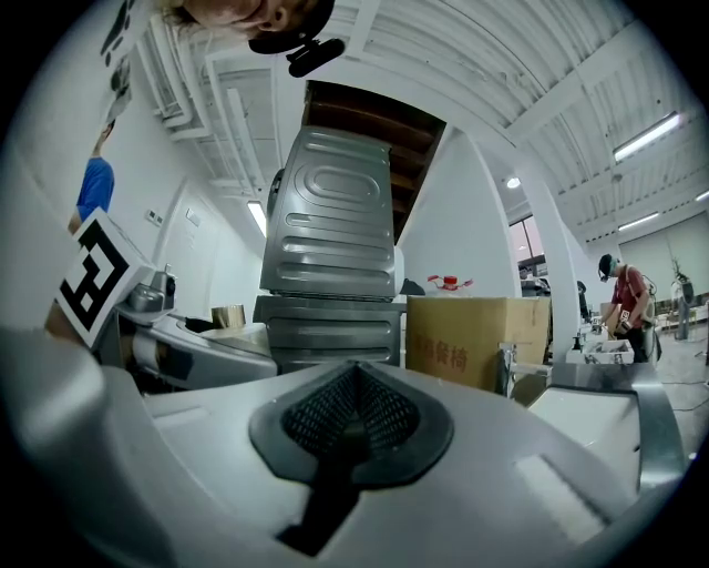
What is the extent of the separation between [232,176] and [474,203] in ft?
8.71

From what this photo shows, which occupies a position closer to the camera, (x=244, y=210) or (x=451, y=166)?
(x=451, y=166)

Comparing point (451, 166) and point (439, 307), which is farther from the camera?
point (451, 166)

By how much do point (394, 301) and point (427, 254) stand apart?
3.597 feet

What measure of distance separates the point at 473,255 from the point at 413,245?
77.3 centimetres

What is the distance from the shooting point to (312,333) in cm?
50.0

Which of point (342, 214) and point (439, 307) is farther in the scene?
point (439, 307)

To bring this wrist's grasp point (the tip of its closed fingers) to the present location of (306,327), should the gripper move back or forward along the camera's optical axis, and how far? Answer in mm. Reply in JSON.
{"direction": "forward", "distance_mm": 390}

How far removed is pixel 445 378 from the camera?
561 millimetres

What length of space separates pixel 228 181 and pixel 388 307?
2.43m

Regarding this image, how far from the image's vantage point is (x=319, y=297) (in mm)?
529

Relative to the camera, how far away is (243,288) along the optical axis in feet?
10.24

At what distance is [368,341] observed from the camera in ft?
1.78

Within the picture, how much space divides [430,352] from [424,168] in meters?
1.64

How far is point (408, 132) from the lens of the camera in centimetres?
117.2

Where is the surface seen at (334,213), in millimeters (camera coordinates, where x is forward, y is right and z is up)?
(586, -85, 248)

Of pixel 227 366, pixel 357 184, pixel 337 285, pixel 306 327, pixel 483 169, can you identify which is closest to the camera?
pixel 227 366

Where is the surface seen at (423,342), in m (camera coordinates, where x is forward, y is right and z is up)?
(0.722, 0.310, -0.285)

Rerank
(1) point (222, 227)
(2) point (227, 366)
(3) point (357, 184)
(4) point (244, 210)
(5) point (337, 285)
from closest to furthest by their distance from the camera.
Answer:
1. (2) point (227, 366)
2. (5) point (337, 285)
3. (3) point (357, 184)
4. (1) point (222, 227)
5. (4) point (244, 210)

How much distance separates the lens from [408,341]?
2.749 ft

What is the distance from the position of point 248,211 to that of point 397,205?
2.47 m

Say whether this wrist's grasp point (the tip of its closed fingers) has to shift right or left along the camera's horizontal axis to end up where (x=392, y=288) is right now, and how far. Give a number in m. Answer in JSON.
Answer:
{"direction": "right", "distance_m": 0.136}

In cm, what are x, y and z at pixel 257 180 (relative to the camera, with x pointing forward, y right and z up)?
(168.8, -122.0, 123.5)

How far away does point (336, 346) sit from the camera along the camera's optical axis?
512 millimetres

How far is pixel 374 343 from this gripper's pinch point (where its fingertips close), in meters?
0.47

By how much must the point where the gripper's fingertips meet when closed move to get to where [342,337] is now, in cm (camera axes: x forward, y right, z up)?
(41.6, -3.9, -13.0)

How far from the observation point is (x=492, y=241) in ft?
2.94
